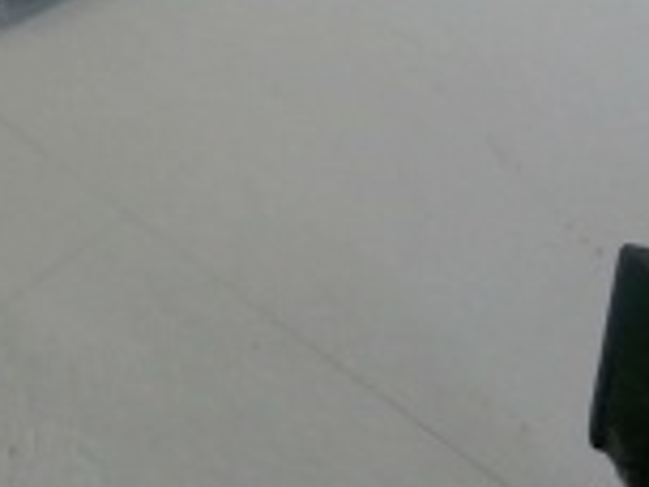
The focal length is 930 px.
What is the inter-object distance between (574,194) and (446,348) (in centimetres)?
6.6

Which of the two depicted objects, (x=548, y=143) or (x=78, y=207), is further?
(x=548, y=143)

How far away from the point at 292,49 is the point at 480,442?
0.12m

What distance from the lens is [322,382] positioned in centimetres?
18.6

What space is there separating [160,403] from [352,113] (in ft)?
0.34

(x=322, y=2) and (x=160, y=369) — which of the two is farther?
(x=322, y=2)

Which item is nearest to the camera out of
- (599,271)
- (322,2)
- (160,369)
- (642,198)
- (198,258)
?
(160,369)

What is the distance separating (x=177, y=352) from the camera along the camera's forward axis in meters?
0.18

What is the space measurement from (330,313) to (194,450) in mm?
45

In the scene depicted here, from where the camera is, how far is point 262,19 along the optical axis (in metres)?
0.27

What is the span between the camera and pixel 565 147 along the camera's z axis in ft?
0.84

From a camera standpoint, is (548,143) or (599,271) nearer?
(599,271)

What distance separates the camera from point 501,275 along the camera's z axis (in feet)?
0.71

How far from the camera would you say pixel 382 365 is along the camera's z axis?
0.632 feet

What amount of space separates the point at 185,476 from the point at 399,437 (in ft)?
0.14

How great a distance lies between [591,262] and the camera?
0.745 feet

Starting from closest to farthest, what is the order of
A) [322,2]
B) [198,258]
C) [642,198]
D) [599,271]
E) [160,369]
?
[160,369] → [198,258] → [599,271] → [642,198] → [322,2]

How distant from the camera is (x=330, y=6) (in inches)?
10.89

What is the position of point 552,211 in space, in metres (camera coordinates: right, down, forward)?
(0.053, -0.008, 0.236)

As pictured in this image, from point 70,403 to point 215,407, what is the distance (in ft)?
0.09

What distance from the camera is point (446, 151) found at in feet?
0.80

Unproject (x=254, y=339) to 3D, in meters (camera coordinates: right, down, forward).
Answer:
(-0.015, 0.020, 0.189)

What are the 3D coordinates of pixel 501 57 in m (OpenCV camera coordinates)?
(0.049, -0.053, 0.277)
